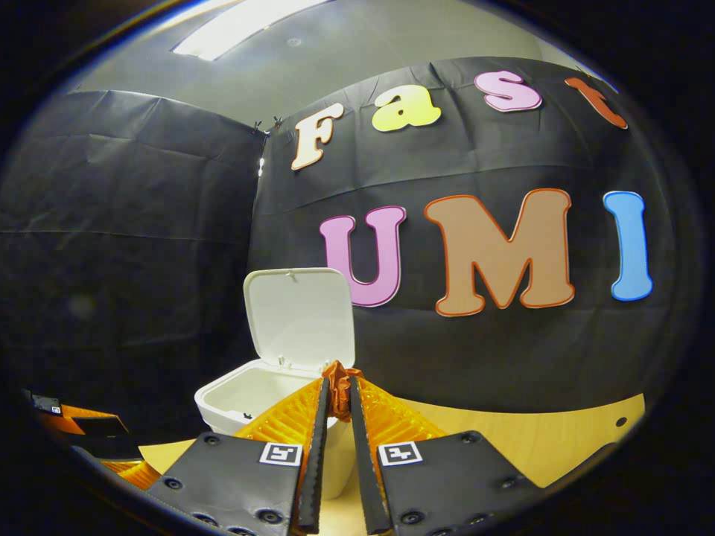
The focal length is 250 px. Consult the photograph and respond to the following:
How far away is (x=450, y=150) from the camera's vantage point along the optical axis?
0.558 metres

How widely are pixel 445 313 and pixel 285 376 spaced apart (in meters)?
0.413

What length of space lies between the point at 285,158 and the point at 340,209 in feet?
1.634

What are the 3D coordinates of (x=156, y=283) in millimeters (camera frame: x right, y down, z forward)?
(-722, 41, 669)

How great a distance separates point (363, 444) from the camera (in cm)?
6.6

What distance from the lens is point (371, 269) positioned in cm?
69.1

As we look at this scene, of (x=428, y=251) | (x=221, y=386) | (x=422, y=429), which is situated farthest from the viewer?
(x=428, y=251)

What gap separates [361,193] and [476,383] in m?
0.694

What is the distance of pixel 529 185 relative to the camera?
1.449 ft

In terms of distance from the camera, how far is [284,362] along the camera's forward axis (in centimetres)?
34.6

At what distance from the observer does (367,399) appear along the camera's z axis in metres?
0.105

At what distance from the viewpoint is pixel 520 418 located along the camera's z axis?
423 millimetres

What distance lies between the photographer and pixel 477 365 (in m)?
0.522

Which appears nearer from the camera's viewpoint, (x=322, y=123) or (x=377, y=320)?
(x=377, y=320)

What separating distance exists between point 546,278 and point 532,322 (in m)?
0.119

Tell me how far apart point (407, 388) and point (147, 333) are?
94.9 cm

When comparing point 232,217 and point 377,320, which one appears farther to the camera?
point 232,217

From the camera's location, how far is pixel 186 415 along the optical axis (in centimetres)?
66.3

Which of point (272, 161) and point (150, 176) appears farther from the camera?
point (272, 161)

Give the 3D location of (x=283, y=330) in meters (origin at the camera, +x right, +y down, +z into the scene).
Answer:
(-0.109, 0.103, 0.340)

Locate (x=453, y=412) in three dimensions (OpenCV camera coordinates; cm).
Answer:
(28.3, 44.0, 53.2)

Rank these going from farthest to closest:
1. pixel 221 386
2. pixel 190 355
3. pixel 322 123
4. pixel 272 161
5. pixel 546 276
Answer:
pixel 272 161
pixel 322 123
pixel 190 355
pixel 546 276
pixel 221 386

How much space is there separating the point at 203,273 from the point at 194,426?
0.791 m
